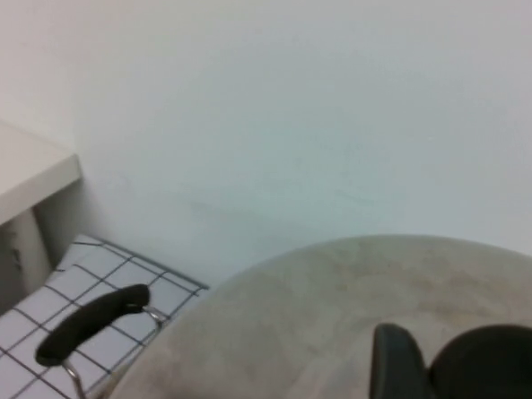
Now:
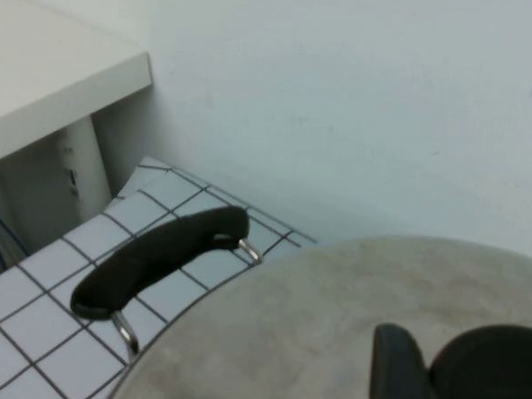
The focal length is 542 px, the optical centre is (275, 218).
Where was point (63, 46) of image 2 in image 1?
[5, 151]
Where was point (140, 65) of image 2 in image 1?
[70, 165]
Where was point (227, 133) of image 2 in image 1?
[144, 214]
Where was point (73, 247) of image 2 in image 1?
[23, 315]
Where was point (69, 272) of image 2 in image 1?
[22, 335]
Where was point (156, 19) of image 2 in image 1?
[82, 130]
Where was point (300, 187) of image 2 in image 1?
[203, 253]
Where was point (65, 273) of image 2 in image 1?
[19, 337]
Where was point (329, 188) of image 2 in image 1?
[224, 253]
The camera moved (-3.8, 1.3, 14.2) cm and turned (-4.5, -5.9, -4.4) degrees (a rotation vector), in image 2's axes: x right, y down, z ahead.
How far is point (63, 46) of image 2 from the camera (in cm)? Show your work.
Match in image 1: (5, 151)
Lens distortion: small
Corrected for the turn = (5, 151) rotated by (4.5, 5.9, 4.4) degrees = (76, 93)
Disparity in y = 93 - 46 = 47 px
Pixels from centre = 93 - 218 = -125 px
Depth = (focal length * move down - pixels from centre * move ahead) / disparity = (542 * 1.3 - (-125) * 14.2) / 47 = (704.6 - (-1775)) / 47 = 2479.6 / 47 = 52.8 cm
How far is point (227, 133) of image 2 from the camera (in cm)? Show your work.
Match in image 1: (144, 214)
Lens distortion: small
Corrected for the turn = (144, 214) rotated by (4.5, 5.9, 4.4) degrees = (204, 164)
Disparity in y = 164 - 133 = 31 px
Pixels from centre = 164 - 218 = -54 px
Depth = (focal length * move down - pixels from centre * move ahead) / disparity = (542 * 1.3 - (-54) * 14.2) / 31 = (704.6 - (-766.8)) / 31 = 1471.4 / 31 = 47.5 cm
